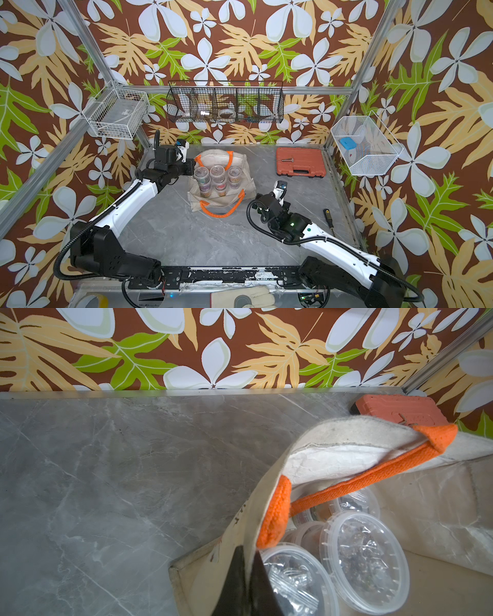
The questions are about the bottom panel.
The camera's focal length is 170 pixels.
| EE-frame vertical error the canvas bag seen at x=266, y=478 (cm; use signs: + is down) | -3.4 |
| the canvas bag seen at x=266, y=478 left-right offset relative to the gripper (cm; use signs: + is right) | 1.2 |
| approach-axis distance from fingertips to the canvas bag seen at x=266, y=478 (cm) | 2.2 |
